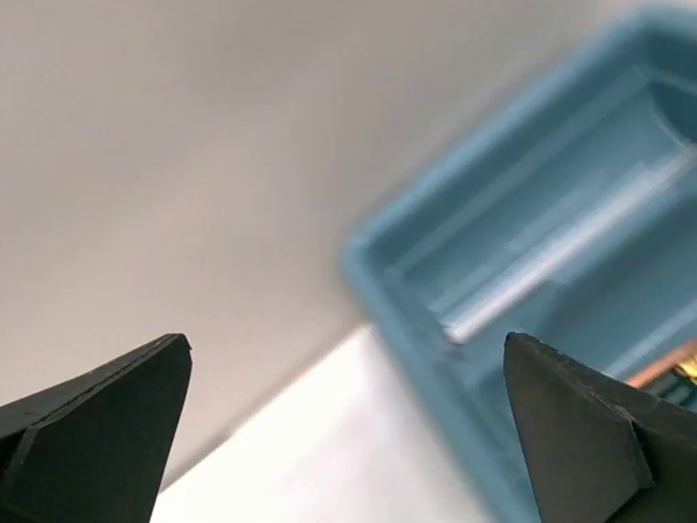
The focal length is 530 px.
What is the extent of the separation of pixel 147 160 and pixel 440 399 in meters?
0.224

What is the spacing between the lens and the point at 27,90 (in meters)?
0.280

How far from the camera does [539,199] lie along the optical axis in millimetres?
403

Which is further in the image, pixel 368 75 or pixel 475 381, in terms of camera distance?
pixel 368 75

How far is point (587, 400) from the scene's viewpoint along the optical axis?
0.092 metres

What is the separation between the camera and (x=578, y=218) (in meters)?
0.399

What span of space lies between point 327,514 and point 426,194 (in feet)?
0.829

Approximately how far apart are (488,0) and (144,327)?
1.091 feet

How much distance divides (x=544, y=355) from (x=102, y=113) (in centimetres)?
27.7

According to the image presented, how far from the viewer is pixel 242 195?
0.366 metres

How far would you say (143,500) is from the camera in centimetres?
11.9

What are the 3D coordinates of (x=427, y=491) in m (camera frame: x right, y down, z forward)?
(0.056, 0.162, 0.364)

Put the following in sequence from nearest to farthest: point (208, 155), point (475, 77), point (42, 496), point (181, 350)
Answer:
1. point (42, 496)
2. point (181, 350)
3. point (208, 155)
4. point (475, 77)

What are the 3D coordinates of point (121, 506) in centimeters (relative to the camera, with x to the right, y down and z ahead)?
(-4.8, 5.1, 10.9)

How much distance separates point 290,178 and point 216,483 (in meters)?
0.286

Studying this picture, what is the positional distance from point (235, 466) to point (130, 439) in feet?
1.273

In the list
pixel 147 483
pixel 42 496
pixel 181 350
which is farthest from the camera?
pixel 181 350

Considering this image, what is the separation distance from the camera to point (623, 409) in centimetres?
8.5

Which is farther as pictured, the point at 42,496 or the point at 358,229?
the point at 358,229

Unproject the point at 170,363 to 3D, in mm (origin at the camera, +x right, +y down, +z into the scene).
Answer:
(-46, 27, 138)

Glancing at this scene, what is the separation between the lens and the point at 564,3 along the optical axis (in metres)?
0.382

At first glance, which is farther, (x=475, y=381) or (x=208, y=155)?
(x=208, y=155)

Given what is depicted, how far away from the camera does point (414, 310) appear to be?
36.9 cm
